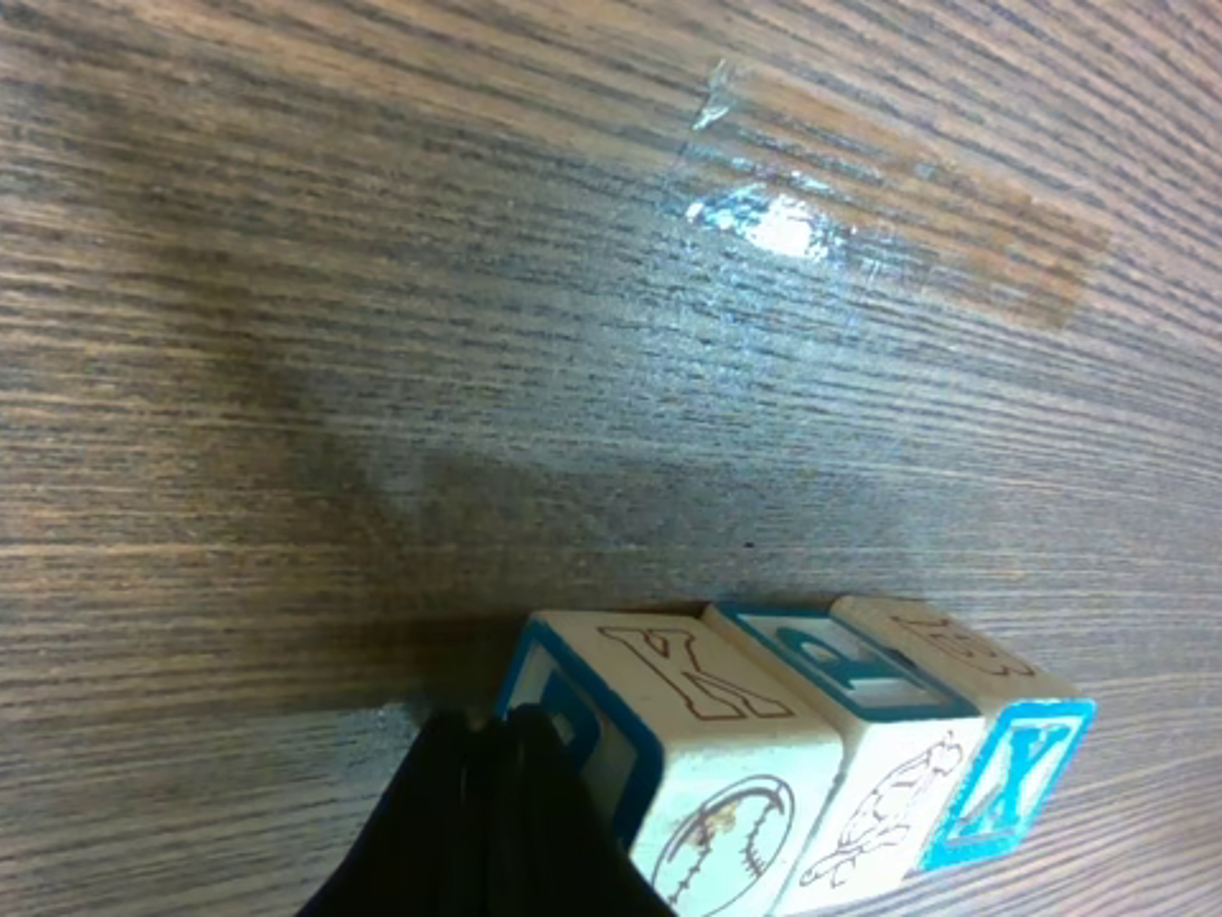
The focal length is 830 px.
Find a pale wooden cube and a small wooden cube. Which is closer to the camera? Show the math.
Pale wooden cube: pixel (703, 750), depth ≈ 9.0 cm
Small wooden cube: pixel (1037, 711), depth ≈ 12.2 cm
Depths: 9.0 < 12.2
Answer: pale wooden cube
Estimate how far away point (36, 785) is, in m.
0.09
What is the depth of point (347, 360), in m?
0.09
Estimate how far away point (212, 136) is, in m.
0.07
